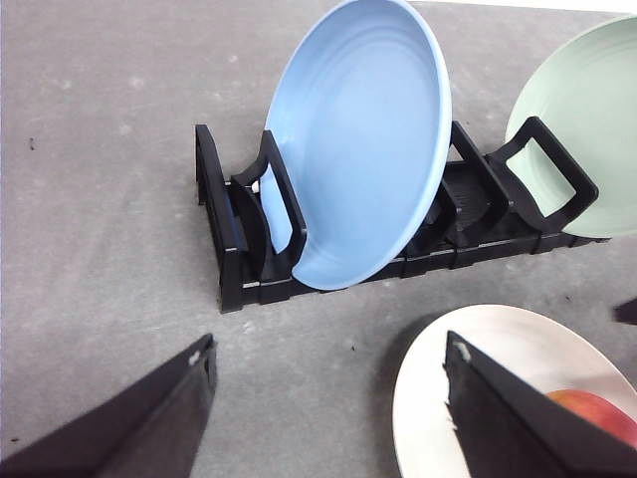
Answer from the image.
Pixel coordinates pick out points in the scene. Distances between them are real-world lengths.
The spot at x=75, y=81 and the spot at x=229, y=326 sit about 316 millimetres from each other.
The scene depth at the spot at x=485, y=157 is 479 millimetres.
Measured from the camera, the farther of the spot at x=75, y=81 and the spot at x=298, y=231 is the spot at x=75, y=81.
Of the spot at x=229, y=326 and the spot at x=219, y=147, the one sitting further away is the spot at x=219, y=147.
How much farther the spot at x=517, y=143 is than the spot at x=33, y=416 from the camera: 201 millimetres.
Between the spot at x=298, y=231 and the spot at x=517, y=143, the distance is 287 millimetres.
